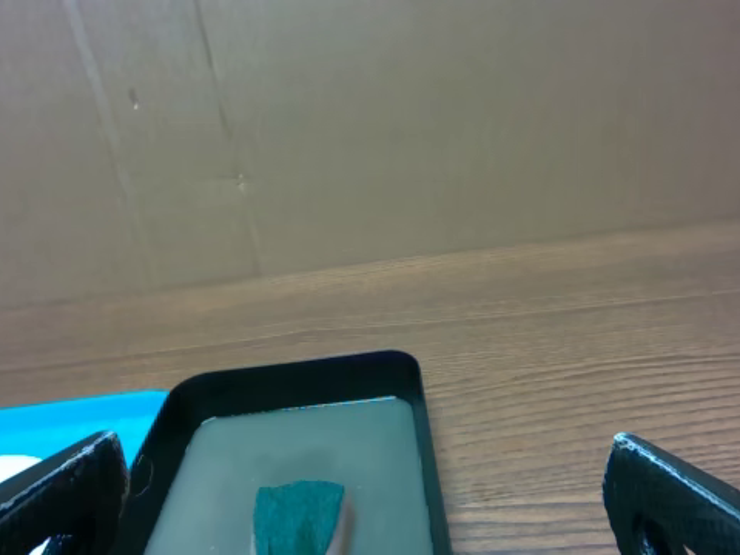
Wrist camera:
The distance separating the turquoise plastic tray at [33, 430] from the fingertips is 43.4 cm.
The distance separating the black tray at [375, 375] from the fingertips is 28.7 cm.
The camera depth at the sponge is 26.9 cm.
